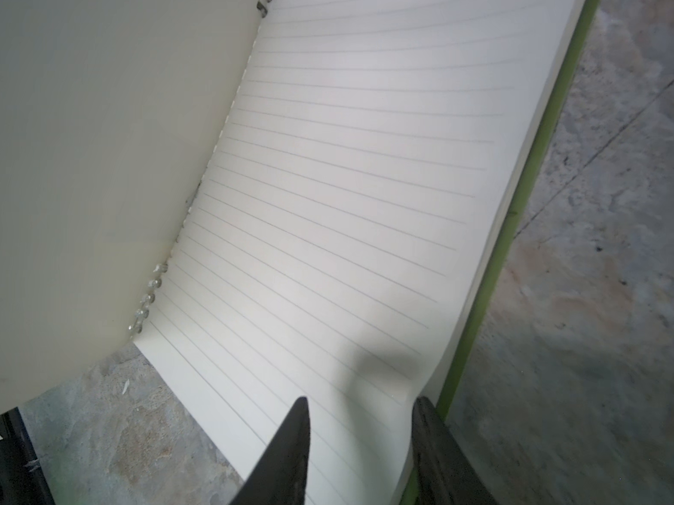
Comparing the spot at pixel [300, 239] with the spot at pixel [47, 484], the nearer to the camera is the spot at pixel [300, 239].
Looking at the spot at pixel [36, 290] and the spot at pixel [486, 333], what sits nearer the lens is the spot at pixel [486, 333].
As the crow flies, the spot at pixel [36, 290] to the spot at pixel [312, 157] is 13.2 centimetres.
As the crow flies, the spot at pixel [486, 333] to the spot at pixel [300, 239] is 8.5 centimetres.
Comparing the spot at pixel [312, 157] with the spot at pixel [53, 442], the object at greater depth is the spot at pixel [53, 442].
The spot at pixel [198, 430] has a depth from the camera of 15.9 centimetres.
